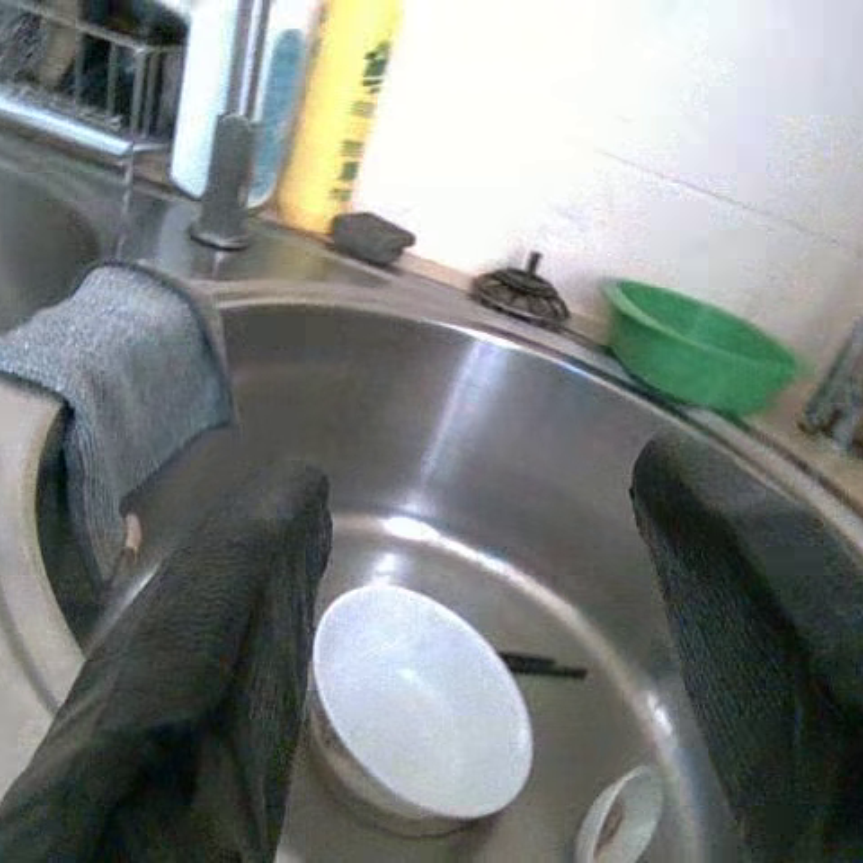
Give me the depth of the cup.
(1) 17.3 centimeters
(2) 83.3 centimeters
(3) 37.9 centimeters
(4) 7.9 centimeters
(3)
Across, is the white bowl bigger than 27 centimeters?
(1) No
(2) Yes
(1)
What distance separates the white bowl from the camera?
(1) 39.9 centimeters
(2) 59.7 centimeters
(1)
